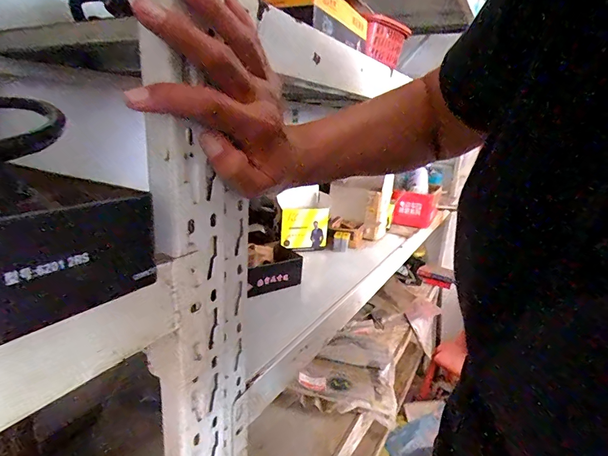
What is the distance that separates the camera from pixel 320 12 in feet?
1.369

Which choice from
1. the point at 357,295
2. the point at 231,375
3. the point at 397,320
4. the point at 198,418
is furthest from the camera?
the point at 397,320

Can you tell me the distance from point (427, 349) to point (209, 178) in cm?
129.0

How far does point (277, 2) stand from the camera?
0.433m

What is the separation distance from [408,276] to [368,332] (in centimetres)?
42.9

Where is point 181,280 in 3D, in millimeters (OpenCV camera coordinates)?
(-83, 35, 251)

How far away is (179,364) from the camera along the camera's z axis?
0.266m

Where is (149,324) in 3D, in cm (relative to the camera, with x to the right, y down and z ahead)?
(-9.7, 6.0, 23.2)

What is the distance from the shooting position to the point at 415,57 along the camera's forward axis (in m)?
1.579

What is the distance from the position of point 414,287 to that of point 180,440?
133.5 centimetres

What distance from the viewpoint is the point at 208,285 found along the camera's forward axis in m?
0.278

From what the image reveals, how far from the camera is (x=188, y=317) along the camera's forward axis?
0.863 ft

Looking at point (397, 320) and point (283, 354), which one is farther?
point (397, 320)

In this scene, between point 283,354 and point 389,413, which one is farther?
point 389,413

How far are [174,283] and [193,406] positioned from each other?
11.3 cm

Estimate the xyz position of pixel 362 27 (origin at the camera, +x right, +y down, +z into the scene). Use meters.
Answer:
(0.084, -0.288, 0.533)

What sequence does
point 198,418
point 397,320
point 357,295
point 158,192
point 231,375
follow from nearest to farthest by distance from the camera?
point 158,192
point 198,418
point 231,375
point 357,295
point 397,320

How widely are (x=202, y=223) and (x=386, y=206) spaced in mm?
757

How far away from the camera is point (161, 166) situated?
0.749 ft

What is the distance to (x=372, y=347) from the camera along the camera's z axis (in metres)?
1.121

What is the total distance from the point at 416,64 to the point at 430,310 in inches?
40.91

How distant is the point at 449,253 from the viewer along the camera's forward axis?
5.314 feet

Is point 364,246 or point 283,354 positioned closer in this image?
point 283,354
